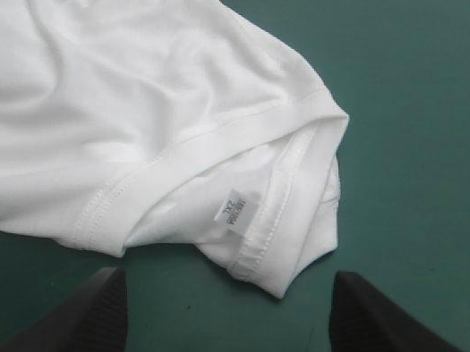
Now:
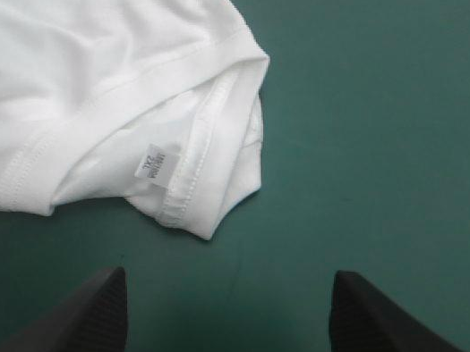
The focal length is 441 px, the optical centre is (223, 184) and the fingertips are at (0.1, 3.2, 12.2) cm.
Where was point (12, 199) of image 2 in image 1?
[87, 237]
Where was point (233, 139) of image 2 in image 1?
[311, 193]
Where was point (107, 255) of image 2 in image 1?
[172, 305]
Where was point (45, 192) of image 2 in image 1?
[120, 232]
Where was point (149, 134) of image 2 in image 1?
[228, 182]
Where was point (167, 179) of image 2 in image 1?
[245, 227]
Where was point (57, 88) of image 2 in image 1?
[140, 134]
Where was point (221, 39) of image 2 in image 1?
[299, 98]
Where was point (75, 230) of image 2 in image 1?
[144, 275]
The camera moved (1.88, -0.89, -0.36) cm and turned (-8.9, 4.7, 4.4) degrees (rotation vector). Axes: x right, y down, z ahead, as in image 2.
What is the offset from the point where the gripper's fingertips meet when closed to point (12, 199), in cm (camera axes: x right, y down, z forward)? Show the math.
Match in image 1: (87, 237)
Lens distortion: small
Corrected for the turn = (87, 237) rotated by (8.9, -4.7, -4.4) degrees = (50, 181)
Shift in x = 50 - 12 = 38 px
Pixels from centre = 50 - 223 = -173 px
Depth = (focal length * move right - pixels from centre * move ahead) / shift = (441 * 1.88 - (-173) * (-0.36)) / 38 = (829.08 - 62.28) / 38 = 766.8 / 38 = 20.2 cm
Right of the camera = (x - centre x) * depth / focal length = (12 - 223) * 20.2 / 441 = -9.7 cm
Down from the camera = (y - centre y) * depth / focal length = (199 - 184) * 20.2 / 441 = 0.7 cm
Offset = (right, down, depth) - fingertips = (-9.7, 0.7, 20.2) - (0.1, 3.2, 12.2) = (-9.8, -2.5, 8.0) cm
If I closed now, would that point be between the fingertips? no
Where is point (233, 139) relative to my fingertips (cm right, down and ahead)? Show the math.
Match in image 1: (311, 193)
Lens distortion: small
Corrected for the turn = (311, 193) rotated by (8.9, -4.7, -4.4) degrees = (272, 119)
Shift in x = 272 - 233 = 39 px
Pixels from centre = 272 - 223 = 49 px
Depth = (focal length * move right - pixels from centre * move ahead) / shift = (441 * 1.88 - 49 * (-0.36)) / 39 = (829.08 - (-17.64)) / 39 = 846.72 / 39 = 21.7 cm
Right of the camera = (x - centre x) * depth / focal length = (233 - 223) * 21.7 / 441 = 0.5 cm
Down from the camera = (y - centre y) * depth / focal length = (139 - 184) * 21.7 / 441 = -2.2 cm
Offset = (right, down, depth) - fingertips = (0.5, -2.2, 21.7) - (0.1, 3.2, 12.2) = (0.4, -5.4, 9.5) cm
If I closed now, would that point be between the fingertips? no
